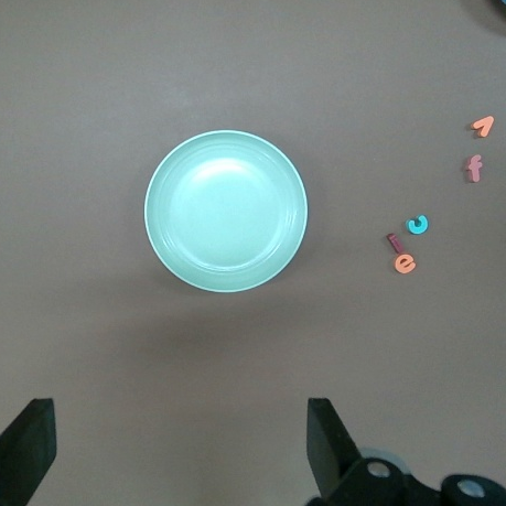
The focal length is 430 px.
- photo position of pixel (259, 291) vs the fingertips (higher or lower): higher
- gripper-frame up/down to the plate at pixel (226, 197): up: 3.5 inches
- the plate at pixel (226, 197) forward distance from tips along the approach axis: 14.9 inches
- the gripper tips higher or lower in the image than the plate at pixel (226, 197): lower
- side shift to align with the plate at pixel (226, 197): right: 1.2 inches
